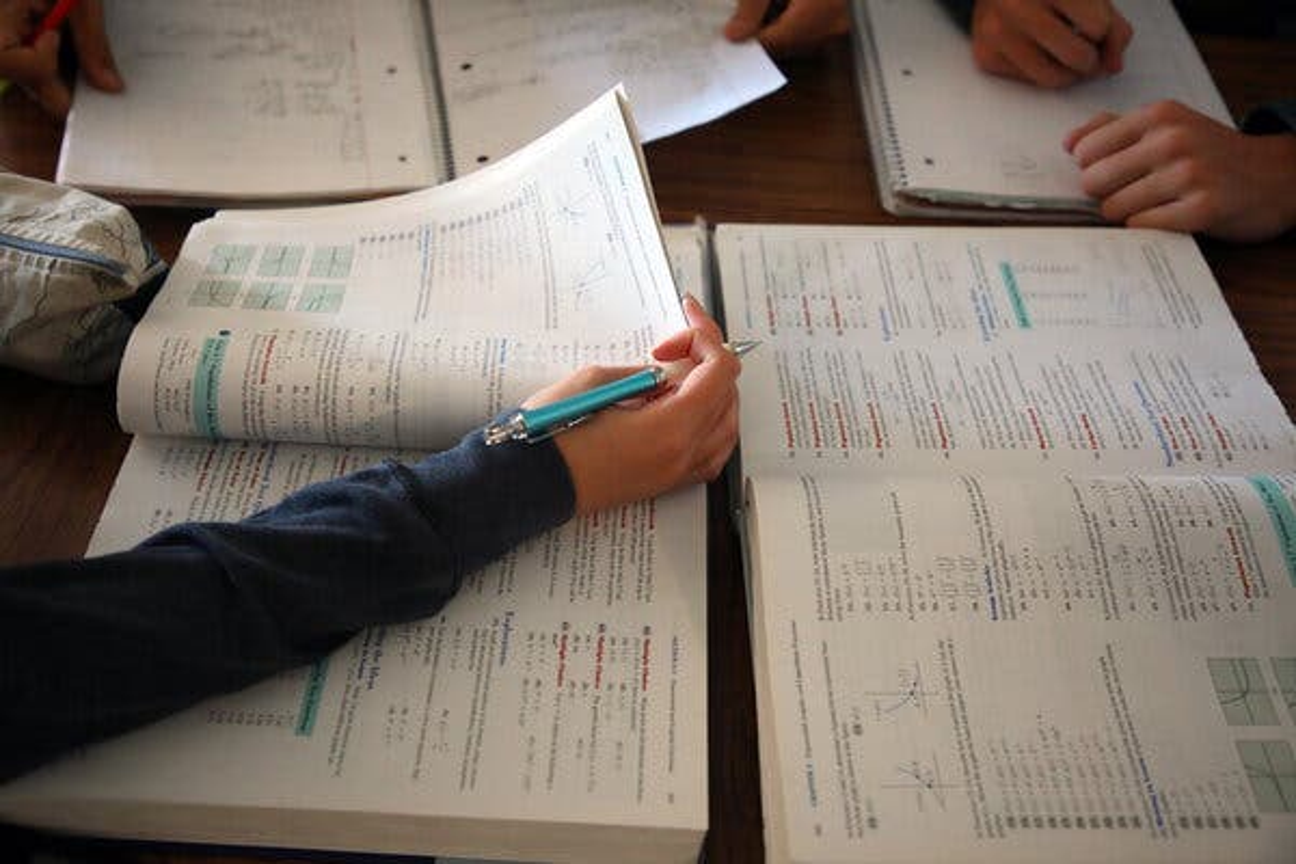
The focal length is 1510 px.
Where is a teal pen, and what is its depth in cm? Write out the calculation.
Location: (582, 405)
Edge pixels: (487, 439), (754, 342)
Apparent span = √((754 − 487)² + (439 − 342)²) = 284 px
Physical span ≈ 13.0 cm
Distance = focal length × physical span ÷ apparent span = 1510 × 13.0 ÷ 284 = 69.1 cm
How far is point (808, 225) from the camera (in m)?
0.854
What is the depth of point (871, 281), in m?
0.819
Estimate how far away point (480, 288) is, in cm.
77.8
